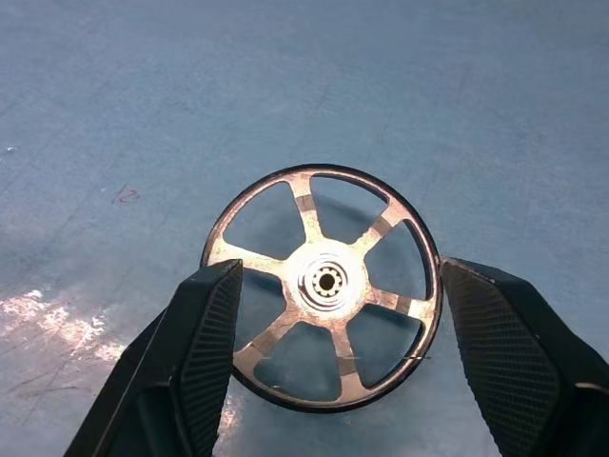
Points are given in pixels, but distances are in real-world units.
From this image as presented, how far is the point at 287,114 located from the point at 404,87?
7.9 cm

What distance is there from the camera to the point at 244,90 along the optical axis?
0.229 metres

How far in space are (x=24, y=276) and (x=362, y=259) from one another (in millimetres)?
149

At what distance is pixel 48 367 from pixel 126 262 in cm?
5.1

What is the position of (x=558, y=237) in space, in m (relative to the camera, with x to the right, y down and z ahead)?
(0.130, 0.004, 0.189)

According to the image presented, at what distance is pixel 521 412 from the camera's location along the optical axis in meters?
0.068

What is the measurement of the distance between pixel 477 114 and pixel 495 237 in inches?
3.39

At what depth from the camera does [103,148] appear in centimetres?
20.6

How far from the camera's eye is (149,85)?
230 mm

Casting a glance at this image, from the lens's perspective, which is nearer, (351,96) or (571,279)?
(571,279)

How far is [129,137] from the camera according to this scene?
210mm

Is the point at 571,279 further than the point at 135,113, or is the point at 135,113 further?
the point at 135,113

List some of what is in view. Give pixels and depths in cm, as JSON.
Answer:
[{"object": "rotor", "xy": [324, 285], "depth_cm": 12.8}]

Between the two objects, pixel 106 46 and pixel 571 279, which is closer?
pixel 571 279

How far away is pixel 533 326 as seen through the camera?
0.068 m

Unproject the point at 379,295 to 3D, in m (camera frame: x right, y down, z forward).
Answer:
(0.027, 0.023, 0.129)

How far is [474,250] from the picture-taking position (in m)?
0.182

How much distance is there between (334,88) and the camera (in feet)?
0.766
